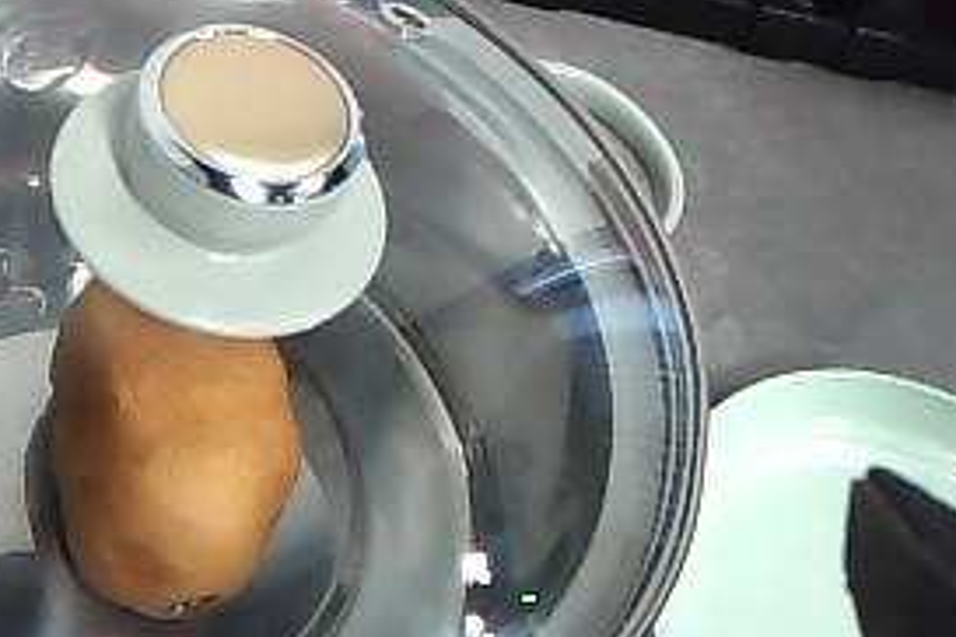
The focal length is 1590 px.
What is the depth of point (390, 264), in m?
0.46
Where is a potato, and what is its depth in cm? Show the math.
Position in the image: (173, 418)
Endpoints: (52, 426), (285, 503)
Size in pixels = √((285 - 52)² + (503 - 426)²) = 245 px
Real size ≈ 6.0 cm
Distance from the camera = focal length · real size / size in pixels = 1590 · 6.0 / 245 = 38.9 cm
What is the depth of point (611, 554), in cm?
35.1
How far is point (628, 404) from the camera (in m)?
0.38
